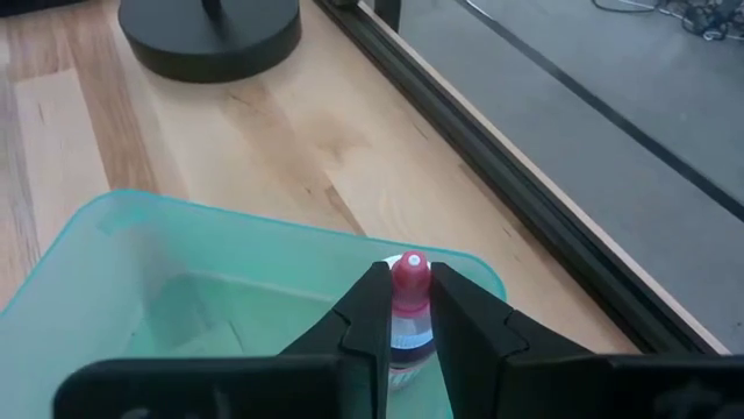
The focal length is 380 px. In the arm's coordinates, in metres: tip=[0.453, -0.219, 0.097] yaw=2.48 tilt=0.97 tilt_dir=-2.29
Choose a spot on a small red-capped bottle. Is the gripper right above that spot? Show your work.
Small red-capped bottle: at (409, 279)
Going straight down, the gripper lands at: (409, 275)
Offset right in the image ≈ -0.001 m
Offset up in the image ≈ -0.003 m
Image right, in the arm's axes = (cos(yaw), sin(yaw)) = (cos(2.48), sin(2.48)) = (-0.789, 0.614)
Image up, in the arm's axes = (-sin(yaw), cos(yaw)) = (-0.614, -0.789)
Move = offset right * image right + offset up * image up = -0.001 * (-0.789, 0.614) + (-0.003) * (-0.614, -0.789) = (0.003, 0.002) m
Goal = tip + move = (0.453, -0.219) + (0.003, 0.002) = (0.456, -0.217) m
Length of the move = sqrt(0.003^2 + 0.002^2) = 0.004 m
Lined up (within 0.02 m)? 0.004 < 0.02, so yes
